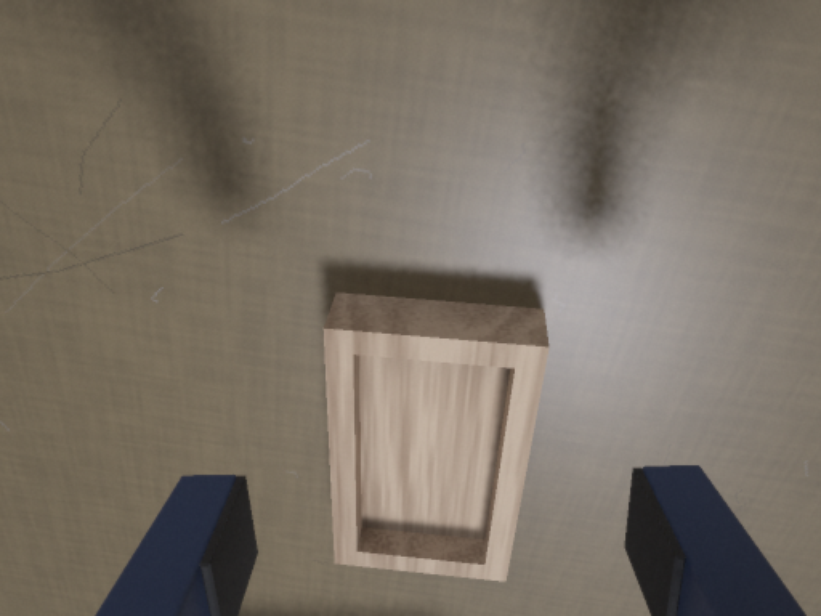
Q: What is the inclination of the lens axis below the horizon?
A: approx. 56 degrees
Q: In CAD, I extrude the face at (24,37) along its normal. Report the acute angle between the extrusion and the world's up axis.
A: approx. 0 degrees
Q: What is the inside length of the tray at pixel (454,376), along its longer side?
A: approx. 0.066m
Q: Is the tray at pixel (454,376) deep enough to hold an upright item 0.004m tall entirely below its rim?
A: yes
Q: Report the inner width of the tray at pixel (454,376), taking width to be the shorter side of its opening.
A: approx. 0.034m
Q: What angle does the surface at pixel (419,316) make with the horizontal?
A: approx. 90 degrees
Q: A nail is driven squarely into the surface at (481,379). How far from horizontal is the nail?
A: approx. 90 degrees
